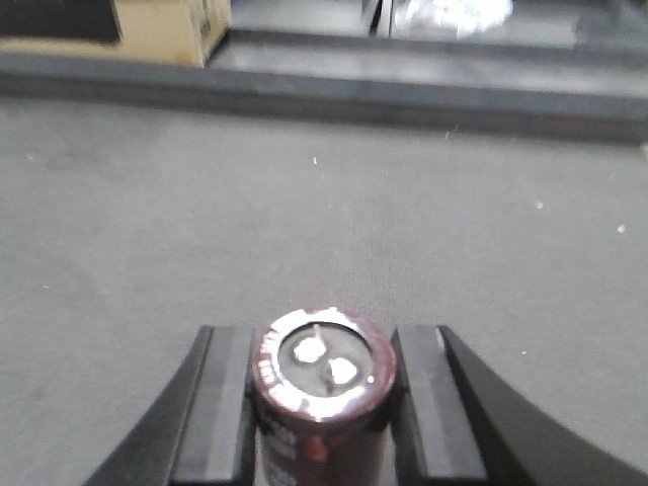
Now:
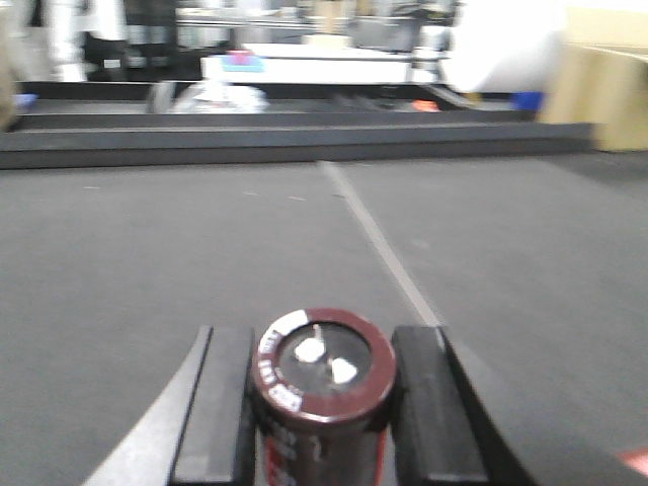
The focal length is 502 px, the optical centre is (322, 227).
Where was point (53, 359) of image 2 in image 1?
[16, 408]
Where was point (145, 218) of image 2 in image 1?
[133, 173]
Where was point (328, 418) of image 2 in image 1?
moved
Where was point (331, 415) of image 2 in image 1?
moved
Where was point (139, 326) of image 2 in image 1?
[127, 348]
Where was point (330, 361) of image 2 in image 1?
moved
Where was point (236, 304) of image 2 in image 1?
[252, 308]
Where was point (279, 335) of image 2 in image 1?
moved
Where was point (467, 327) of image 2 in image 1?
[559, 339]
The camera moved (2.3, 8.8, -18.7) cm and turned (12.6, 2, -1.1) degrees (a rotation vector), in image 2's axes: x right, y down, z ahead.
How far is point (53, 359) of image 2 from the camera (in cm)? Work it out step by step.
Same point in image 1: (16, 408)
Lens distortion: small
Corrected for the turn = (16, 408) rotated by (-12.6, -2, 1.1) degrees = (-51, 545)
Shift in y = 545 − 359 = 186 px
Pixels from centre = 545 − 227 = 318 px
Depth = (focal length × move down − pixels from centre × move ahead) / shift = (502 × 8.8 − 318 × (-18.7)) / 186 = (4417.6 − (-5946.6)) / 186 = 10364.2 / 186 = 55.7 cm
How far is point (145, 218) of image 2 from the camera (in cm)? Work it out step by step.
Same point in image 1: (133, 173)
Lens distortion: small
Corrected for the turn = (133, 173) rotated by (-12.6, -2, 1.1) degrees = (113, 280)
Shift in y = 280 − 218 = 62 px
Pixels from centre = 280 − 227 = 53 px
Depth = (focal length × move down − pixels from centre × move ahead) / shift = (502 × 8.8 − 53 × (-18.7)) / 62 = (4417.6 − (-991.1)) / 62 = 5408.7 / 62 = 87.2 cm
